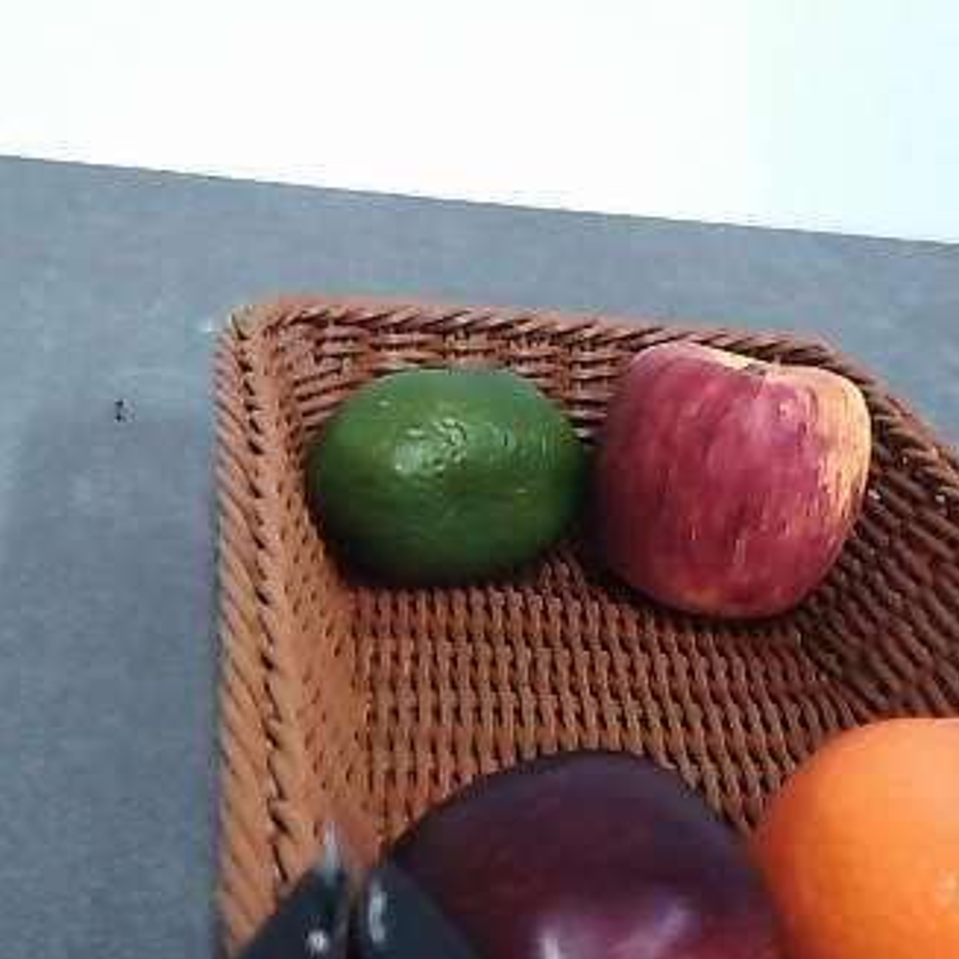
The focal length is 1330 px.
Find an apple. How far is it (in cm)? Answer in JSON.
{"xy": [731, 456], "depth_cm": 33.4}
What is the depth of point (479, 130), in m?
0.710
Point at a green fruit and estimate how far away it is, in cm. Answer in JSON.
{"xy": [447, 470], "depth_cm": 33.9}
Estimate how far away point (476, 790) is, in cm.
22.0
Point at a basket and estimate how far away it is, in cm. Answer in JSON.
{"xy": [373, 696], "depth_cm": 32.6}
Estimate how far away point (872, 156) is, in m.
0.734
